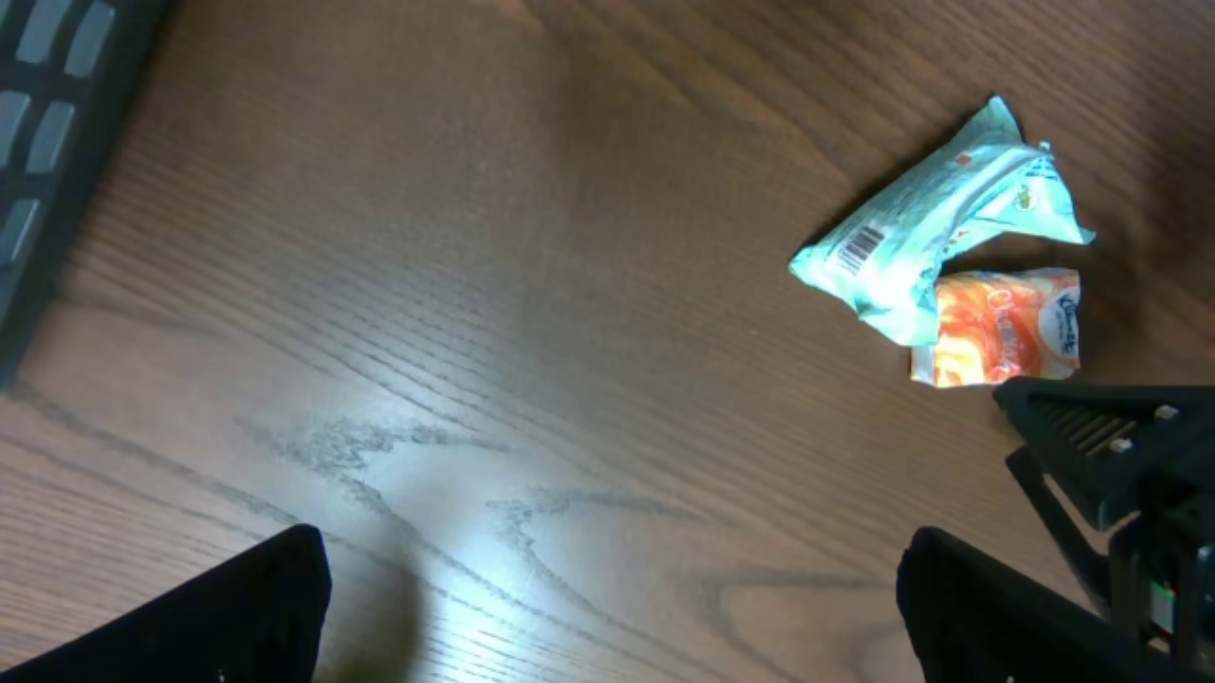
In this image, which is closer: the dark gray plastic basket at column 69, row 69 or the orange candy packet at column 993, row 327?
The dark gray plastic basket

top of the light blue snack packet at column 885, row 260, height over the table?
Approx. 49 millimeters

